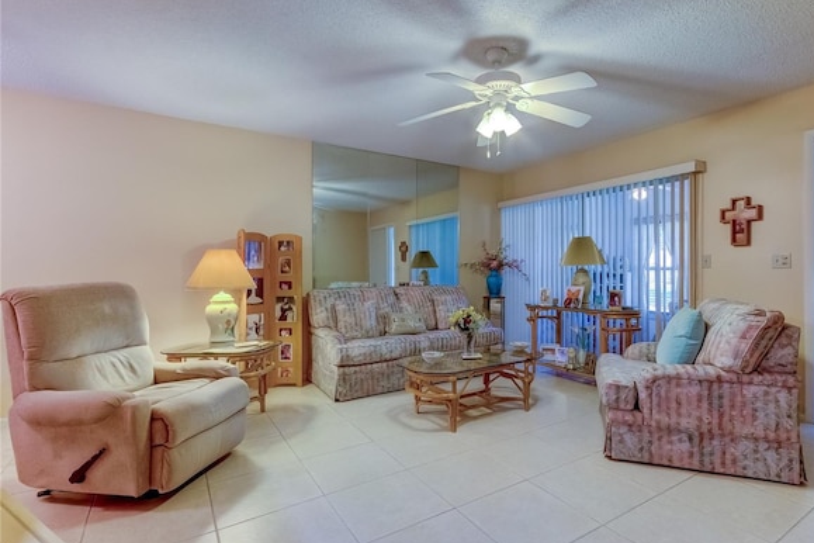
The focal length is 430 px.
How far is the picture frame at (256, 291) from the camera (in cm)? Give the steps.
Edges: (255, 276), (255, 304)
Physical span ≈ 26.4 cm
Apparent span = 304 - 276 = 28 px
Distance = focal length × physical span / apparent span = 430 × 26.4 / 28 = 405.4 cm
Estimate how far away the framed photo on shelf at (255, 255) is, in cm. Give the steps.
Edges: (253, 240), (253, 269)
Physical span ≈ 27.9 cm
Apparent span = 269 - 240 = 29 px
Distance = focal length × physical span / apparent span = 430 × 27.9 / 29 = 413.7 cm
